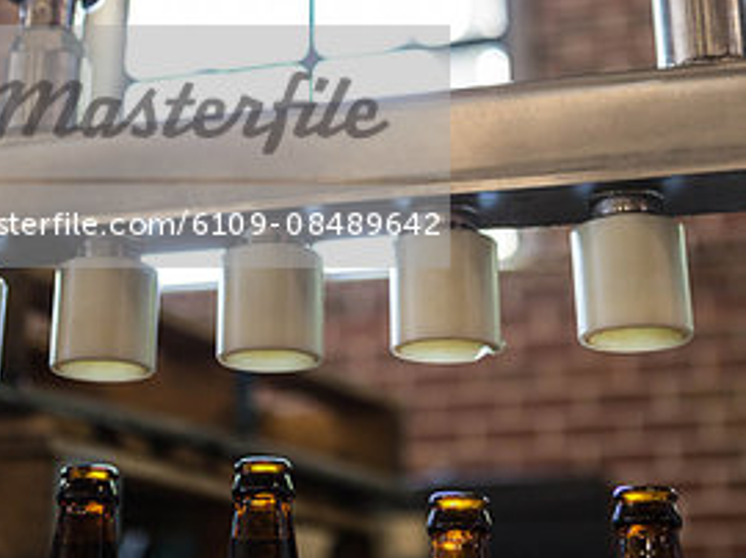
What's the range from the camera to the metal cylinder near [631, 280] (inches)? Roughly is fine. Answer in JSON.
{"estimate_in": 34}

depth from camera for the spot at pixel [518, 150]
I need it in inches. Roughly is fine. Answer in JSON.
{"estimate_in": 34}

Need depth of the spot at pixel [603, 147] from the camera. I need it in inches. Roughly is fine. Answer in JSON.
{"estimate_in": 33}

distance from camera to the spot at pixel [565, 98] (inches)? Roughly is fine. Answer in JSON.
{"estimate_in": 33}

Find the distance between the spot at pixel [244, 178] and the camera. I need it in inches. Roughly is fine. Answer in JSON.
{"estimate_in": 34}

